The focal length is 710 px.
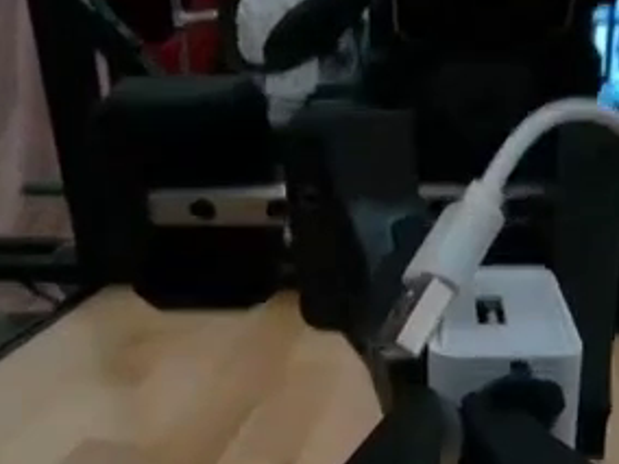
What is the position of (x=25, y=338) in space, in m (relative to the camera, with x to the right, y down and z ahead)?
(-0.206, 0.079, 0.531)

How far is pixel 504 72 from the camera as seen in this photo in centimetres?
17.9

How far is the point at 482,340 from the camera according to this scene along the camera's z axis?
4.11 inches

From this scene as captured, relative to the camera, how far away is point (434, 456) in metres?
0.077

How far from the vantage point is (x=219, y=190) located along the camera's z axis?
18.4 cm

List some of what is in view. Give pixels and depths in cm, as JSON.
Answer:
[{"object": "white plug", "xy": [437, 279], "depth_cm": 11.2}]

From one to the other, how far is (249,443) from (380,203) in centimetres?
25.7

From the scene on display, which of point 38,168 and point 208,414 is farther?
point 38,168

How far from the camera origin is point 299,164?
16.7 cm

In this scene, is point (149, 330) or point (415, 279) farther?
point (149, 330)

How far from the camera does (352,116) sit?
16.2 cm

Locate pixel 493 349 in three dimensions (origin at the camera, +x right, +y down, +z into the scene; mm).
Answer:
(27, 17, 102)

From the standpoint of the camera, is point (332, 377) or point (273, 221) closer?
point (273, 221)

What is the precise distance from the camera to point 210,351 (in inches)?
19.32

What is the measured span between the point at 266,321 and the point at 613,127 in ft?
1.345

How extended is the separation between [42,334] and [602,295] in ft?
1.591

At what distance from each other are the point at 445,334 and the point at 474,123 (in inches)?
3.34

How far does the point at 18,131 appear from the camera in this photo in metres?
2.070
